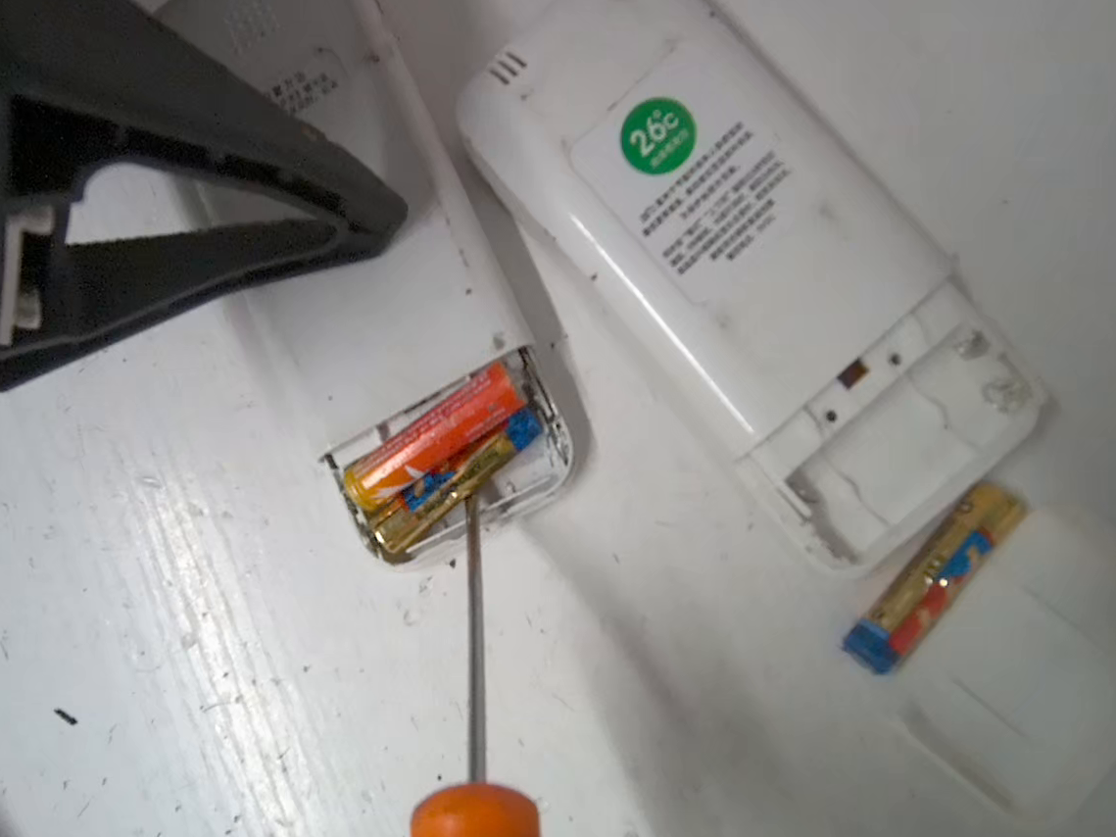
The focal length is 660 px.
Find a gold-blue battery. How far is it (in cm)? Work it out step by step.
Pixel: (934, 571)
Edge pixels: (861, 664), (1007, 492)
Size in the image = √((1007 - 861)² + (664 - 492)²) = 226 px
Physical size ≈ 4.3 cm
Distance from the camera = focal length × physical size / size in the image = 660 × 4.3 / 226 = 12.6 cm
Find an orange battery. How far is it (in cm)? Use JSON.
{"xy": [434, 424], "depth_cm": 13.9}
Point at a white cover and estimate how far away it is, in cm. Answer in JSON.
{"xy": [1046, 669], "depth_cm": 13.5}
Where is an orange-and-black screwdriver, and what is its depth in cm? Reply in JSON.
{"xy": [473, 821], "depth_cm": 8.5}
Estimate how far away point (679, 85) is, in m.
0.13
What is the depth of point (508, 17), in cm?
15.5
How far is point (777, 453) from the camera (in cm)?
13.0
